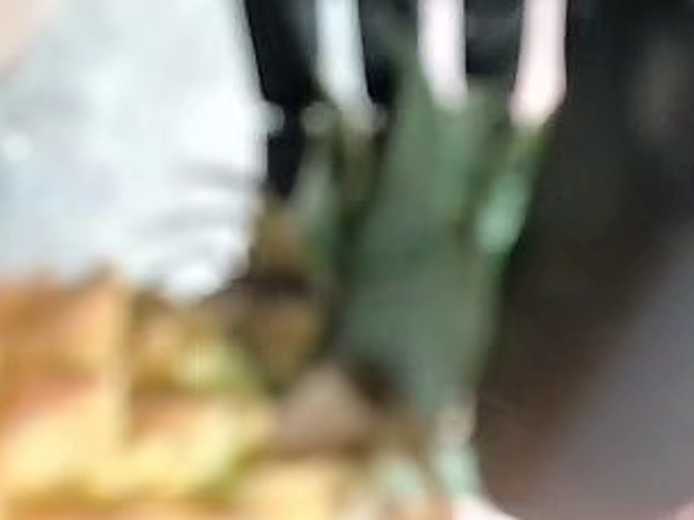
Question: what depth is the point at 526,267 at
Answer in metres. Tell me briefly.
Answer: I'd say 0.064 metres.

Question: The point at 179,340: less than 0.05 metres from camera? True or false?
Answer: false

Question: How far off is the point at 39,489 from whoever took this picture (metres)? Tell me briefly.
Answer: About 0.082 metres from the camera.

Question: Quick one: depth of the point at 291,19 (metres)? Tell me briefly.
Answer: It's about 0.110 metres away.

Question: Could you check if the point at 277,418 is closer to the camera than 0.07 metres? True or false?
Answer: false

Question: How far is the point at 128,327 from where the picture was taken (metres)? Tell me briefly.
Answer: The point at 128,327 sits about 0.102 metres away.

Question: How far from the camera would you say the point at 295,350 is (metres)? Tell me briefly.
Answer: Estimated at 0.110 metres.

